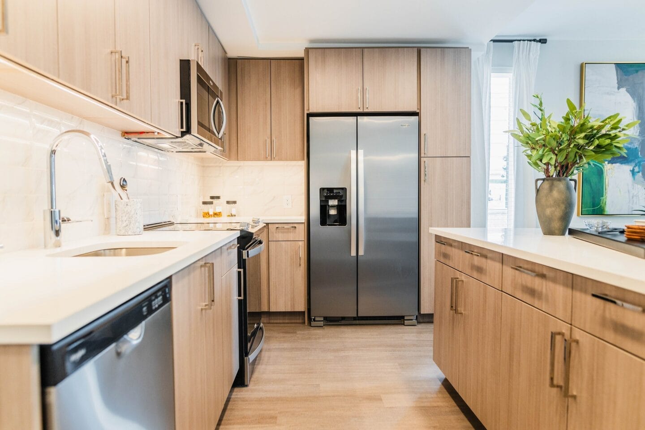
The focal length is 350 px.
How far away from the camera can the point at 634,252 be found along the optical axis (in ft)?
3.53

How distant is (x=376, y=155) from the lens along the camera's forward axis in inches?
118

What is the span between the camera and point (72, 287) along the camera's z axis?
72 cm

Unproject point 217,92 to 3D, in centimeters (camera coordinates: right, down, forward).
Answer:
(-81, -95, 269)

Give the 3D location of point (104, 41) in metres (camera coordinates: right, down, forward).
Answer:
(-0.78, -0.62, 1.25)

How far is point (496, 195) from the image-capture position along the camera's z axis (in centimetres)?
357

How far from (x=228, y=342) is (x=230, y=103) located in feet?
7.53

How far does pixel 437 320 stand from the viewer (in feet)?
6.72

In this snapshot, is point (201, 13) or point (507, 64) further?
point (507, 64)

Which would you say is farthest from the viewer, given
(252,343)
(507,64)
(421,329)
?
(507,64)

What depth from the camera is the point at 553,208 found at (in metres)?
1.58

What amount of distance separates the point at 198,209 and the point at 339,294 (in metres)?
1.57

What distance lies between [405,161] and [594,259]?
209 cm

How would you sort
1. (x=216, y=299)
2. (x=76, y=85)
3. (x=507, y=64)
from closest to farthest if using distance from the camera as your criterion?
(x=76, y=85)
(x=216, y=299)
(x=507, y=64)

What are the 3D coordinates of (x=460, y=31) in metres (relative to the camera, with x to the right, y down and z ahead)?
(1.18, -1.56, 2.97)

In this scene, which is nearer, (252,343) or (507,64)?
(252,343)

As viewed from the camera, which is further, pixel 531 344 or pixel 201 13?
pixel 201 13

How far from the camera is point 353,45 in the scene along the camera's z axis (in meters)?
3.17

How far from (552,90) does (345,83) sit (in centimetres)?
220

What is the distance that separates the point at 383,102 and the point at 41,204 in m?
2.53

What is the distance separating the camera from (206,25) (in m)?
2.56

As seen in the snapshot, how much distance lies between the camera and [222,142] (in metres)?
3.01

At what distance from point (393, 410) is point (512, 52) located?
353cm
